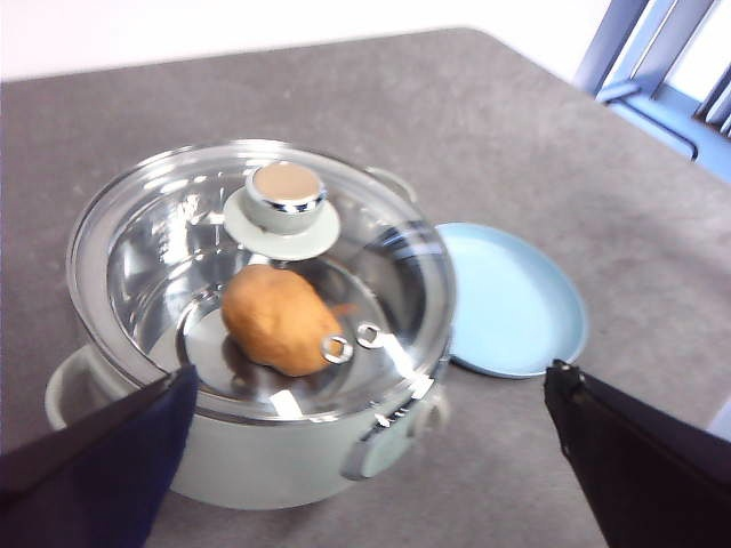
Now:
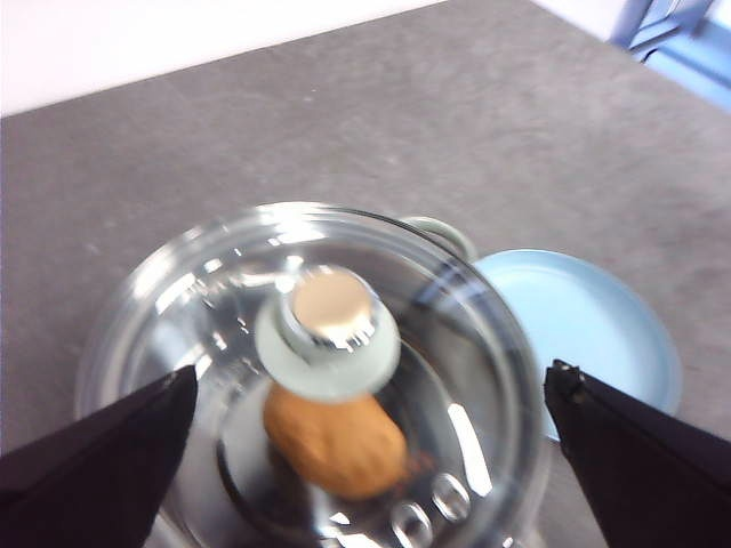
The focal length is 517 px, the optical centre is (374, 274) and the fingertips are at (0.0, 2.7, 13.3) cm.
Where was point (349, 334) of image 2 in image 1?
[298, 203]
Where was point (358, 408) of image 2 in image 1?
[303, 296]
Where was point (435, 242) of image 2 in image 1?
[380, 181]
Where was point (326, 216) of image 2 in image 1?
[293, 155]
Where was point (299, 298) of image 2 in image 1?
[262, 177]
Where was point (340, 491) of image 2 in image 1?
[284, 363]
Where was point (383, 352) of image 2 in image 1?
[325, 231]
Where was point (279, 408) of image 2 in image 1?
[237, 293]
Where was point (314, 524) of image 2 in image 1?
[257, 398]
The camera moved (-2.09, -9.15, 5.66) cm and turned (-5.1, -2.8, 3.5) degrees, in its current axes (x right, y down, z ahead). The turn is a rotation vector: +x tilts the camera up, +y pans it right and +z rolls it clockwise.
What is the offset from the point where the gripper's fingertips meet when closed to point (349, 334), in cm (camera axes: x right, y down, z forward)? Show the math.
Same point in image 1: (298, 203)
Lens distortion: small
Corrected for the turn = (298, 203) rotated by (5.1, 2.8, -3.5) degrees = (317, 160)
Shift in y = 160 − 334 = -174 px
Pixels from centre = 160 − 274 = -114 px
Depth = (focal length × move down − pixels from centre × move ahead) / shift = (517 × (-9.15) − (-114) × 5.66) / (-174) = (-4730.55 − (-645.24)) / (-174) = -4085.31 / (-174) = 23.5 cm
Right of the camera = (x − centre x) × depth / focal length = (349 − 374) × 23.5 / 517 = -1.1 cm
Down from the camera = (y − centre y) × depth / focal length = (334 − 274) × 23.5 / 517 = 2.7 cm
Offset = (right, down, depth) − fingertips = (-1.1, 2.7, 23.5) − (0.0, 2.7, 13.3) = (-1.1, 0.0, 10.2) cm
Would closing now pinch that exact spot? no
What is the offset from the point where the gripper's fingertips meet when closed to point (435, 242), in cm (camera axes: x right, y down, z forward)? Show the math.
Same point in image 1: (380, 181)
Lens distortion: small
Corrected for the turn = (380, 181) rotated by (5.1, 2.8, -3.5) degrees = (398, 131)
Shift in y = 131 − 242 = -111 px
Pixels from centre = 131 − 274 = -143 px
Depth = (focal length × move down − pixels from centre × move ahead) / shift = (517 × (-9.15) − (-143) × 5.66) / (-111) = (-4730.55 − (-809.38)) / (-111) = -3921.17 / (-111) = 35.3 cm
Right of the camera = (x − centre x) × depth / focal length = (435 − 374) × 35.3 / 517 = 4.2 cm
Down from the camera = (y − centre y) × depth / focal length = (242 − 274) × 35.3 / 517 = -2.2 cm
Offset = (right, down, depth) − fingertips = (4.2, -2.2, 35.3) − (0.0, 2.7, 13.3) = (4.2, -4.9, 22.0) cm
Would closing now pinch that exact spot? no
